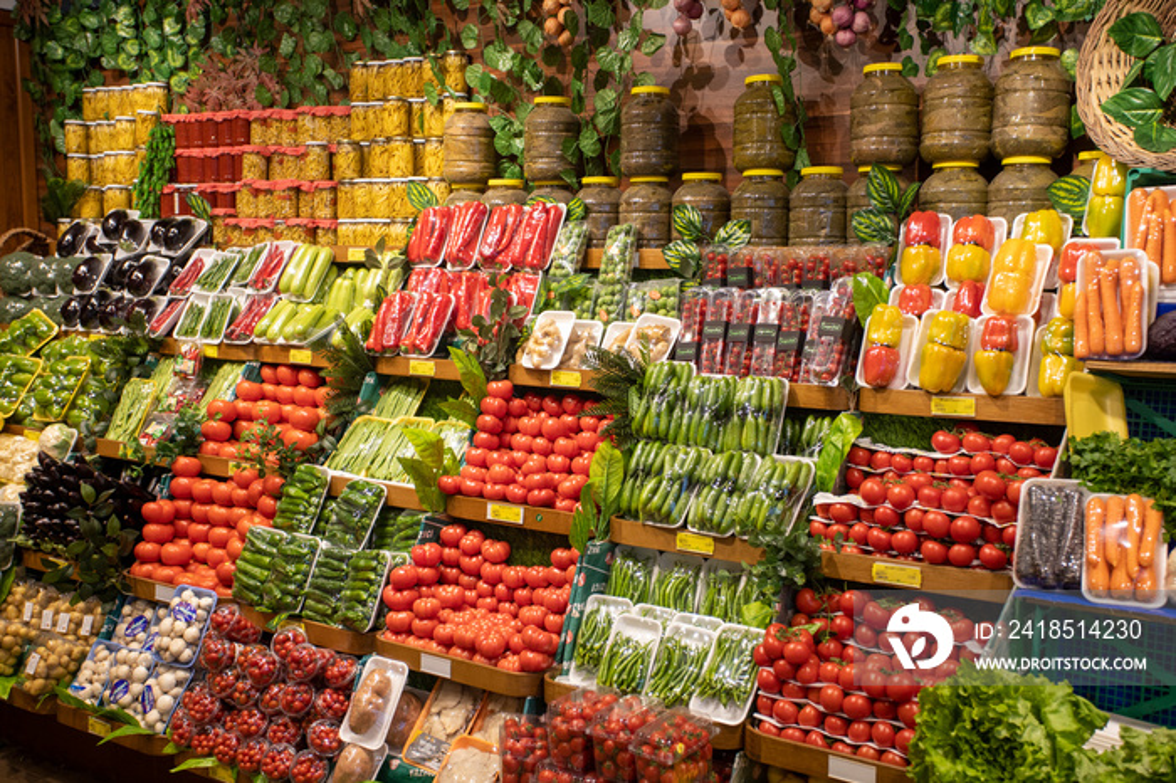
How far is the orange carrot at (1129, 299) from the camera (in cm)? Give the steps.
Edges: (1130, 256), (1133, 353)
Real span ≈ 26.1 cm
Span in pixels = √((1133 - 1130)² + (353 - 256)²) = 97 px
Focal length ≈ 1040 px
Distance = focal length · real span / span in pixels = 1040 · 26.1 / 97 = 279.8 cm
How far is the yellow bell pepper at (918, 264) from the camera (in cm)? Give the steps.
Edges: (900, 264), (941, 264)
Real span ≈ 13.8 cm
Span in pixels = 941 - 900 = 41 px
Distance = focal length · real span / span in pixels = 1040 · 13.8 / 41 = 350.0 cm
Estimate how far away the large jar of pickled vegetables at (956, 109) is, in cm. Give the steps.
Edges: (960, 54), (954, 160)
Real span ≈ 37.4 cm
Span in pixels = √((960 - 954)² + (160 - 54)²) = 106 px
Distance = focal length · real span / span in pixels = 1040 · 37.4 / 106 = 366.9 cm
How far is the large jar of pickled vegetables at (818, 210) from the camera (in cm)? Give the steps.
Edges: (818, 166), (818, 245)
Real span ≈ 30.1 cm
Span in pixels = 245 - 166 = 79 px
Distance = focal length · real span / span in pixels = 1040 · 30.1 / 79 = 396.3 cm
